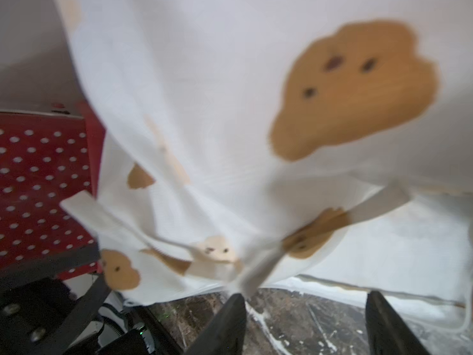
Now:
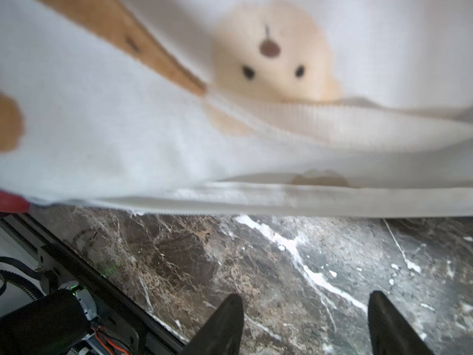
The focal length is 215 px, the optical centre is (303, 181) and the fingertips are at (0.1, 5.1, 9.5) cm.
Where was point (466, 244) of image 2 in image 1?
[358, 335]
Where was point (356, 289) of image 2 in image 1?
out of view
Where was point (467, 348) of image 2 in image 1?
out of view
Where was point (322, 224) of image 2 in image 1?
[276, 306]
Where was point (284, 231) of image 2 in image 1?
[256, 307]
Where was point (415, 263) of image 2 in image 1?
[332, 344]
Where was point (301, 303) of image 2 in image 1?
out of view
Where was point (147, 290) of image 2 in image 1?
[183, 335]
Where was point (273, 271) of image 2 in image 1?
[252, 334]
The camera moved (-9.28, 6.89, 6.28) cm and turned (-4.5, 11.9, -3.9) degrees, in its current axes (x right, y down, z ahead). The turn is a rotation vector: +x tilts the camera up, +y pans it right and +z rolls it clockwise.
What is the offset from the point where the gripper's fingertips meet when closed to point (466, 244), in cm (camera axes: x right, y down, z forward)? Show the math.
In image 1: (358, 335)
Lens distortion: small
With the camera's turn undone = (358, 335) rotated by (4.5, -11.9, 3.9) degrees = (301, 309)
Disparity in x = 301 − 466 = -165 px
Pixels from centre = 301 − 303 = -2 px
Depth = (focal length × move right − pixels from centre × move ahead) ÷ disparity = (215 × (-9.28) − (-2) × 6.28) ÷ (-165) = (-1995.2 − (-12.56)) ÷ (-165) = -1982.64 ÷ (-165) = 12.0 cm
Right of the camera ≈ 9.1 cm
Down from the camera ≈ 3.3 cm
Offset = (right, down, depth) − fingertips = (9.1, 3.3, 12.0) − (0.1, 5.1, 9.5) = (9.0, -1.8, 2.5) cm
If I closed now, would that point be between the fingertips? no
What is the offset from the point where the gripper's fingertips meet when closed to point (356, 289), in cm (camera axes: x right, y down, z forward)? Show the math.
In image 1: out of view, so can't triangulate
Depth ≈ 15.0 cm
Right of the camera ≈ 3.7 cm
Down from the camera ≈ 7.0 cm
Offset = (right, down, depth) − fingertips = (3.7, 7.0, 15.0) − (0.1, 5.1, 9.5) = (3.6, 1.9, 5.5) cm
If I closed now, would that point be between the fingertips? no
